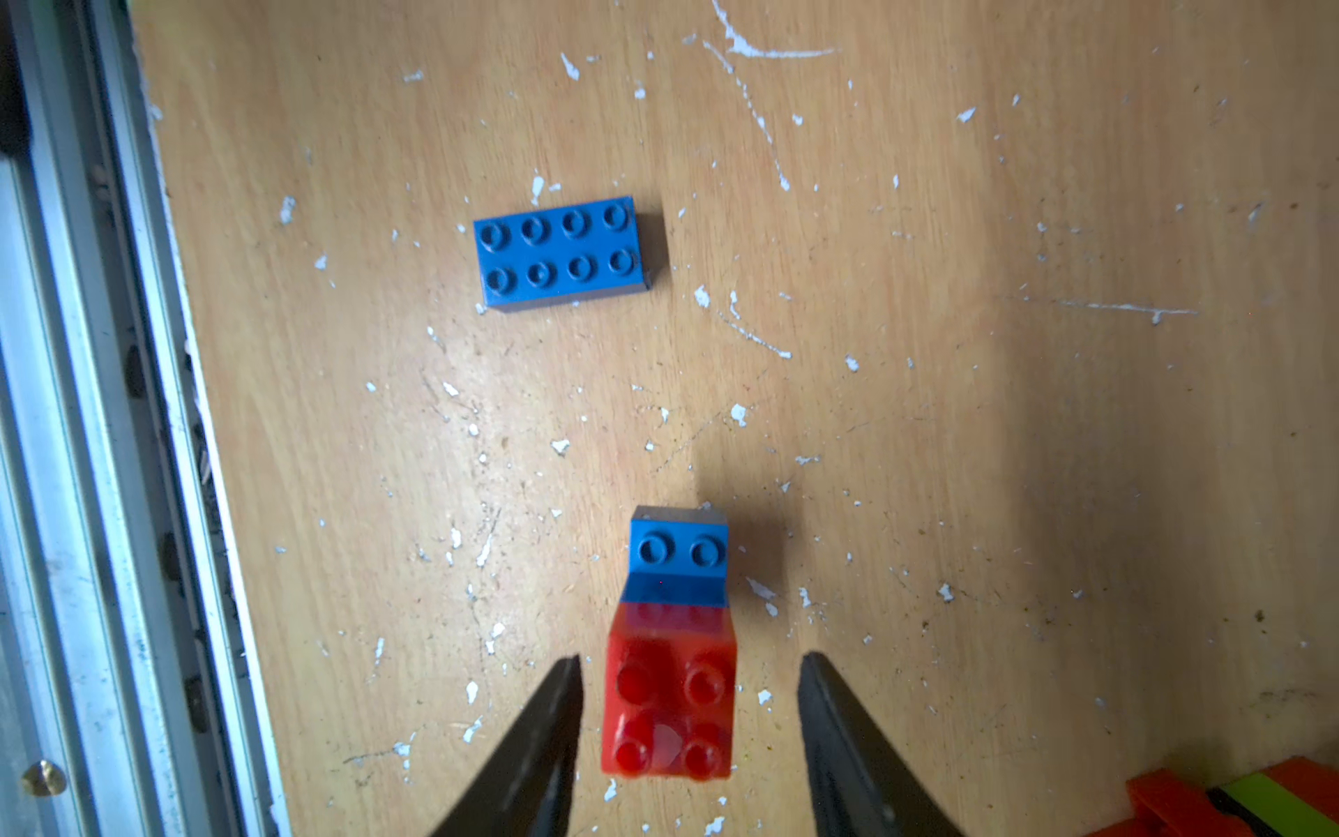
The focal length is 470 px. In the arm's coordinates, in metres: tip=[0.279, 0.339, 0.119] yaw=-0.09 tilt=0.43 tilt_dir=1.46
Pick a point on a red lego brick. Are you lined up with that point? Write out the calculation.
Red lego brick: pixel (671, 643)
Going straight down, the gripper lands at: (680, 644)
Error right in the image ≈ -0.002 m
Error up in the image ≈ 0.001 m
Image right, in the arm's axes = (cos(yaw), sin(yaw)) = (cos(-0.09), sin(-0.09)) = (0.996, -0.090)
Image up, in the arm's axes = (-sin(yaw), cos(yaw)) = (0.090, 0.996)
Move = error right · image right + error up · image up = -0.002 · (0.996, -0.090) + 0.001 · (0.090, 0.996) = (-0.002, 0.001) m
Goal = tip + move = (0.279, 0.339) + (-0.002, 0.001) = (0.277, 0.340) m
Distance to move = √((-0.002)² + 0.001²) = 0.002 m
Lined up (within 0.02 m)? 0.002 < 0.02, so yes
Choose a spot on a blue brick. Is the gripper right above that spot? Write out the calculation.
Blue brick: pixel (555, 257)
Going straight down, the gripper lands at: (680, 644)
Error right in the image ≈ -0.048 m
Error up in the image ≈ 0.104 m
Image right, in the arm's axes = (cos(yaw), sin(yaw)) = (cos(-0.09), sin(-0.09)) = (0.996, -0.090)
Image up, in the arm's axes = (-sin(yaw), cos(yaw)) = (0.090, 0.996)
Move = error right · image right + error up · image up = -0.048 · (0.996, -0.090) + 0.104 · (0.090, 0.996) = (-0.038, 0.108) m
Goal = tip + move = (0.279, 0.339) + (-0.038, 0.108) = (0.241, 0.447) m
Distance to move = √((-0.038)² + 0.108²) = 0.114 m
Lined up (within 0.02 m)? 0.114 ≥ 0.02, so no
